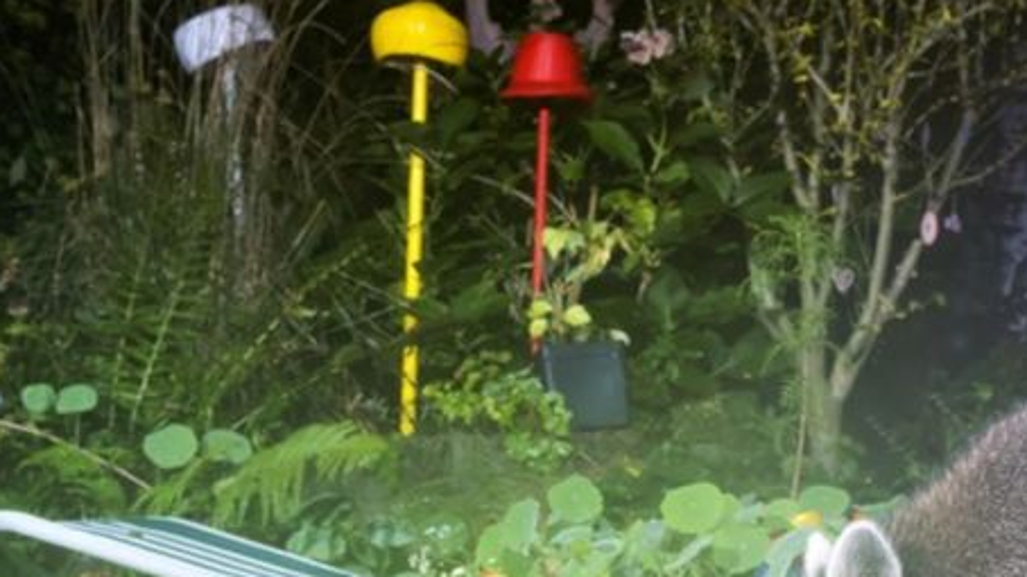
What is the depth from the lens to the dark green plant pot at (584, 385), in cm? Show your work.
Edge pixels: (584, 340), (584, 432)
Physical span across the view ~ 24.6 cm
Span in the image = 432 - 340 = 92 px
Focal length ~ 2200 px
Distance from the camera = focal length * physical span / span in the image = 2200 * 24.6 / 92 = 588.3 cm
